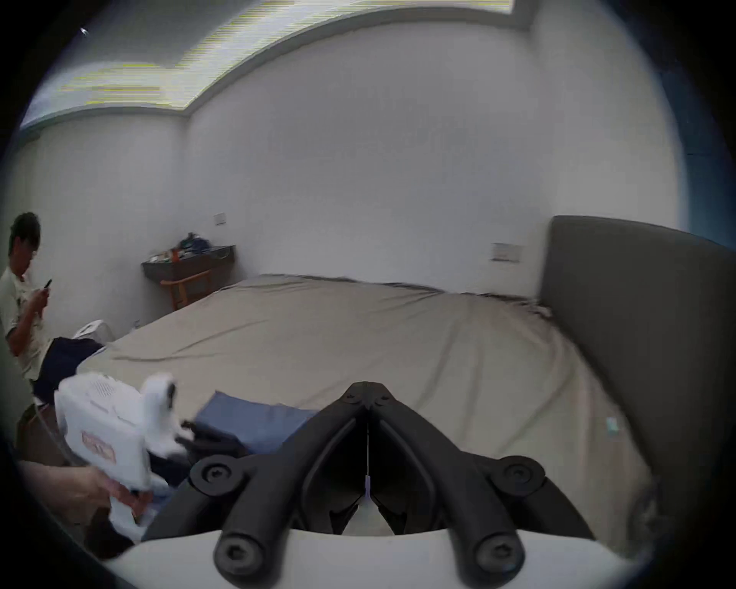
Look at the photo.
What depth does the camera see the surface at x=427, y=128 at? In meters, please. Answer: Around 0.939 m.
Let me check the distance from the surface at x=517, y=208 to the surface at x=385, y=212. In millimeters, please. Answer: Close to 750 mm.
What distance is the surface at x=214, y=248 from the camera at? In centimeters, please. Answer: Maybe 156.6 cm.
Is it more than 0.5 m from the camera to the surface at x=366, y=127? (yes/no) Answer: yes
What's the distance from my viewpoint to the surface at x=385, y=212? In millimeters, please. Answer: Its depth is about 1186 mm.
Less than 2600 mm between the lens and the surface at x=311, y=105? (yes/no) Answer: yes
